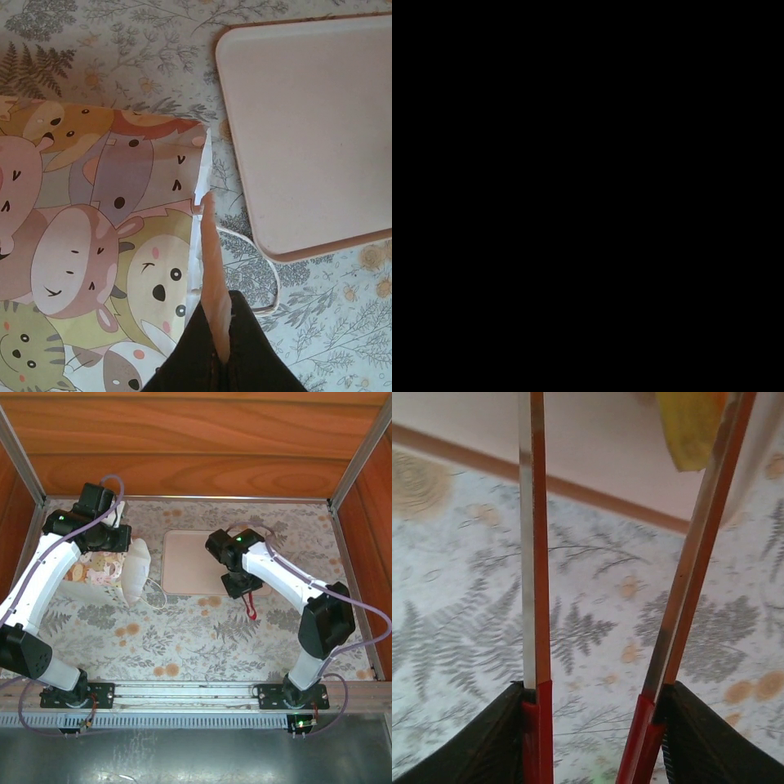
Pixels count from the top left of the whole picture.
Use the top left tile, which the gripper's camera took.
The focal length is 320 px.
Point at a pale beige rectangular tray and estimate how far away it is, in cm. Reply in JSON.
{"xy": [323, 147], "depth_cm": 37.3}
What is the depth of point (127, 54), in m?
0.35
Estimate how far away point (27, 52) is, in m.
0.33
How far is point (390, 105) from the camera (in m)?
0.40
